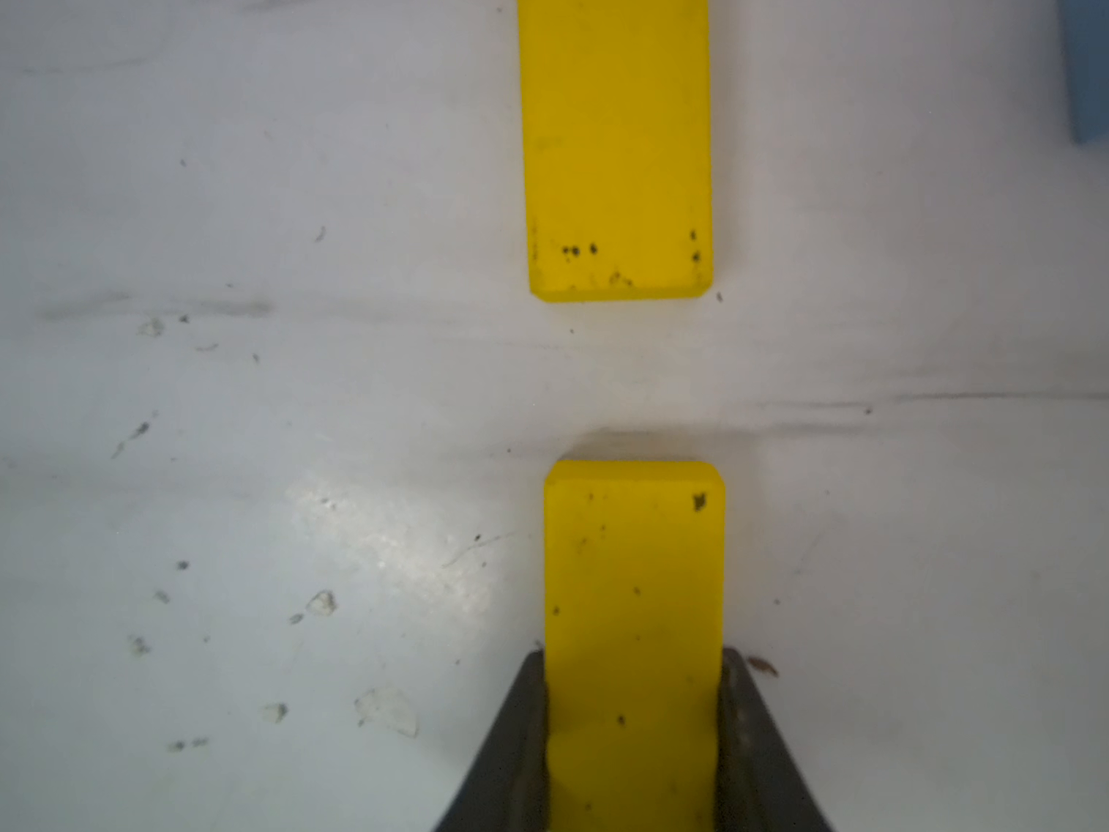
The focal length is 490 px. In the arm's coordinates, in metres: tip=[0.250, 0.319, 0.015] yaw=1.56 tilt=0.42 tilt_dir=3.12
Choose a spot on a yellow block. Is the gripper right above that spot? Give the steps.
Yellow block: at (635, 563)
Spot straight below the gripper: (630, 686)
Error right in the image ≈ 0.001 m
Error up in the image ≈ 0.028 m
Image right, in the arm's axes = (cos(yaw), sin(yaw)) = (cos(1.56), sin(1.56)) = (0.011, 1.000)
Image up, in the arm's axes = (-sin(yaw), cos(yaw)) = (-1.000, 0.011)
Move = error right · image right + error up · image up = 0.001 · (0.011, 1.000) + 0.028 · (-1.000, 0.011) = (-0.028, 0.001) m
New position = tip + move = (0.250, 0.319) + (-0.028, 0.001) = (0.222, 0.320) m
Distance to move = √((-0.028)² + 0.001²) = 0.028 m
Lined up (within 0.02 m)? 0.028 ≥ 0.02, so no
